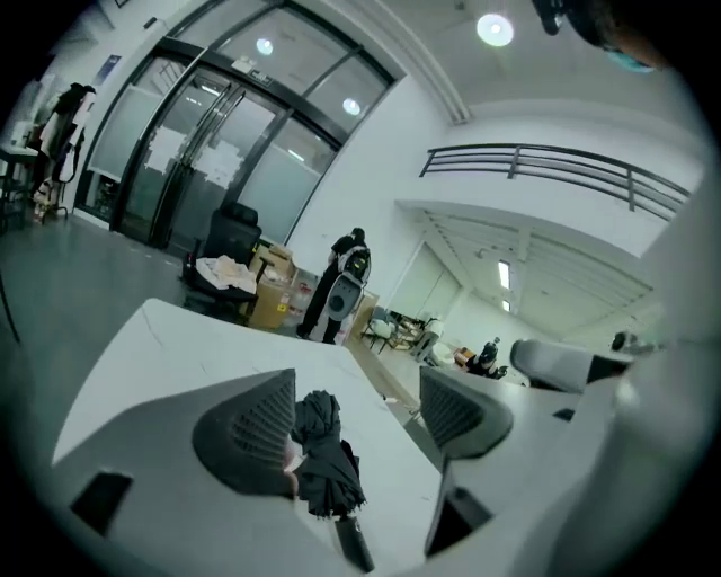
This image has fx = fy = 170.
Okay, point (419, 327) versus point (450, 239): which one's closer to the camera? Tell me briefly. Point (450, 239) is closest.
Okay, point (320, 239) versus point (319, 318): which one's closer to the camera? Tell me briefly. Point (319, 318) is closest.
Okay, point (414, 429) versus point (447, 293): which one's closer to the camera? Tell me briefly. Point (414, 429) is closest.
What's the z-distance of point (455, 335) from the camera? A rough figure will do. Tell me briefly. Somewhere near 5.3 m.
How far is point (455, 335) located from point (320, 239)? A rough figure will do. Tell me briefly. Best guess: 5.4 m.
